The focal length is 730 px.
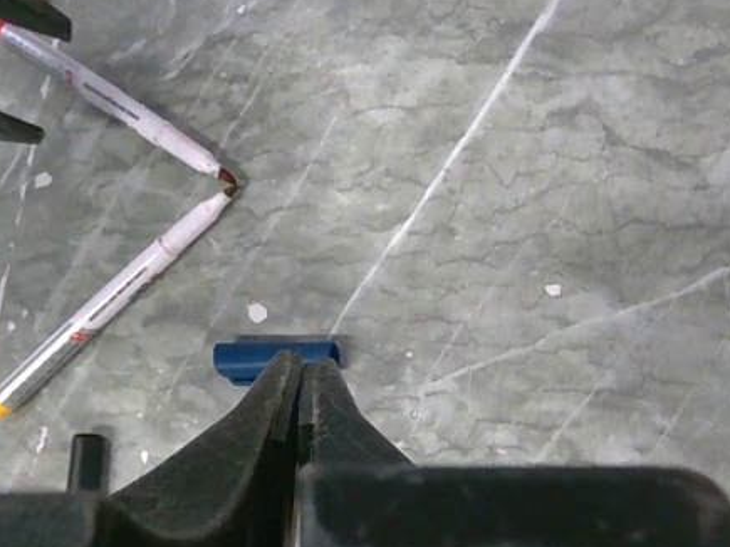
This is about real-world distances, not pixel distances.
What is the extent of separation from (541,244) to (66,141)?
0.188 m

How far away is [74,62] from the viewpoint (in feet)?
0.912

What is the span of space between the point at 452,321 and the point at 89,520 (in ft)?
0.644

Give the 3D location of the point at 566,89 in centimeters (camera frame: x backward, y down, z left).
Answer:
(-22.1, -5.5, -6.0)

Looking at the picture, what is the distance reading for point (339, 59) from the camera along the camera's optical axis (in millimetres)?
247

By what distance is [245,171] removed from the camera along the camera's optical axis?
25.6cm

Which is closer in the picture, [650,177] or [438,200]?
[650,177]

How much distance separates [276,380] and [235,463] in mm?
40

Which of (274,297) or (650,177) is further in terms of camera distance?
(274,297)

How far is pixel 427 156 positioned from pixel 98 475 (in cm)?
16.4

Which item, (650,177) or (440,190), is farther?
(440,190)

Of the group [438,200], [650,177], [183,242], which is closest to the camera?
[650,177]

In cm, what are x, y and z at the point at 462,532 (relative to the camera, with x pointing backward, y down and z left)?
(-3.4, 1.2, -0.4)

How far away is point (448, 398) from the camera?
0.734 feet

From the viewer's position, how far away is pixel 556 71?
8.76 inches

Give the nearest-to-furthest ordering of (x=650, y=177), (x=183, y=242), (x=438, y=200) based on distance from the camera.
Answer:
(x=650, y=177) → (x=438, y=200) → (x=183, y=242)

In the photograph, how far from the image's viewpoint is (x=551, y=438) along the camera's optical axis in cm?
21.3

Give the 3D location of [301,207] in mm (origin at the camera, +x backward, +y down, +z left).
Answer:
(-247, -22, 22)

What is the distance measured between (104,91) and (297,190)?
0.088 meters

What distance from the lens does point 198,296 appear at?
257mm

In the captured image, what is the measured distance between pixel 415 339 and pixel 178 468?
14.6 centimetres

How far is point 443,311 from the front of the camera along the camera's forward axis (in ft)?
0.745

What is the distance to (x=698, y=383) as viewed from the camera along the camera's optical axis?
0.661 feet
